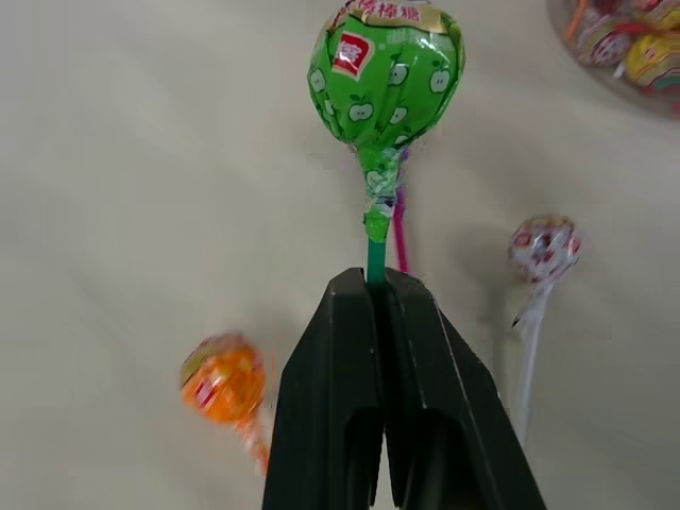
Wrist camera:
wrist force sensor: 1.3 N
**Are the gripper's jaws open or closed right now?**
Closed on a lollipop stick

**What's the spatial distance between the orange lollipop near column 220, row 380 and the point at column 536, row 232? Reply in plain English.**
I get 5.0 inches.

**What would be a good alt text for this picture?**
Brightly wrapped lollipops on a pale surface, seen from above with a dark robot gripper.

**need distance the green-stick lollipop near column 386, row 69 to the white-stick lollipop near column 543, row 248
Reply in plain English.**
The distance is about 4.0 inches.

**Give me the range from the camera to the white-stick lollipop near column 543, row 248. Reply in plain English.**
I'd estimate 6.3 inches.

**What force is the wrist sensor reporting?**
1.3 N

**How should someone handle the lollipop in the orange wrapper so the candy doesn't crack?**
Lift it gently and don't drop it

